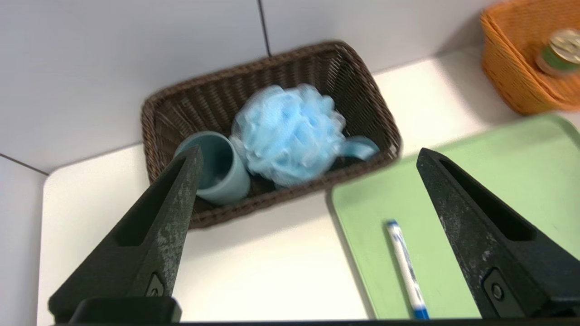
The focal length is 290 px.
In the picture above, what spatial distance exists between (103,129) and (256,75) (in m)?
0.24

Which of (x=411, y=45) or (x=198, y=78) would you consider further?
(x=411, y=45)

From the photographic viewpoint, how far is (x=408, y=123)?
46.7 centimetres

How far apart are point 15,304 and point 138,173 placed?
0.23m

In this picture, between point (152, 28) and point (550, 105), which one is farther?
point (550, 105)

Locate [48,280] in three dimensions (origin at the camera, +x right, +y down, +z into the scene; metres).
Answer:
(-0.344, 0.164, 0.412)

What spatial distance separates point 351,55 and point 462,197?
351mm

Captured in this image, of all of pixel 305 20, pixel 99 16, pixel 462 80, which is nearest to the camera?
pixel 99 16

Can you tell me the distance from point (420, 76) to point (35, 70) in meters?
0.54

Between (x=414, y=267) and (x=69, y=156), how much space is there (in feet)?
1.80

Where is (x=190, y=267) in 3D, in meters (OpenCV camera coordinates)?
(-0.137, 0.142, 0.403)

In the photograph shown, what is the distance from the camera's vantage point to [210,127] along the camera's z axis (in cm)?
46.5

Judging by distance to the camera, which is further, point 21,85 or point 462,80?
point 462,80

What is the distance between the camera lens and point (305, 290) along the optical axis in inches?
14.94

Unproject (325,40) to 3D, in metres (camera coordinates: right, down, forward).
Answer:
(0.050, -0.174, 0.408)

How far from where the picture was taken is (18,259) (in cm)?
40.2

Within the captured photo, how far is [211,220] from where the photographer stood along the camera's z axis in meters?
0.33

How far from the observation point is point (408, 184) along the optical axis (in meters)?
0.42

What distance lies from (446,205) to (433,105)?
1.413 ft

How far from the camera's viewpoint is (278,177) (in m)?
0.36

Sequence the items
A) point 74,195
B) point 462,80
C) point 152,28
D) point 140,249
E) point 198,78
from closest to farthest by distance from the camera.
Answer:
point 140,249 → point 152,28 → point 198,78 → point 74,195 → point 462,80

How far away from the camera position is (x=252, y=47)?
0.38 m

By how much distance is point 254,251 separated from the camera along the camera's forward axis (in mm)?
405
